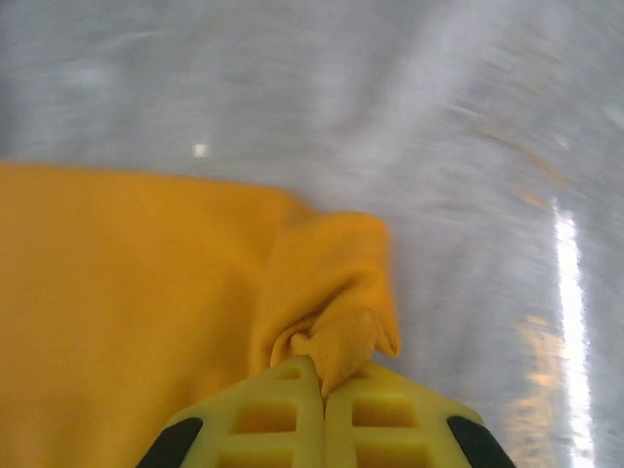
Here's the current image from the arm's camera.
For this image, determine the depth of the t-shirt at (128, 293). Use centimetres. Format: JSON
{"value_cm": 13.6}
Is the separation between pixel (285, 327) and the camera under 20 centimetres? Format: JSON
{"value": true}
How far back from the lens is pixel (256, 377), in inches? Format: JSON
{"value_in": 3.1}
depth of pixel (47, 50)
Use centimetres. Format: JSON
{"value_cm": 16.2}
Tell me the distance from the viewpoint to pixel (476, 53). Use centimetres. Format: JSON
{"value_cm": 12.3}
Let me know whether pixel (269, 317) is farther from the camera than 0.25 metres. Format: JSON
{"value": false}
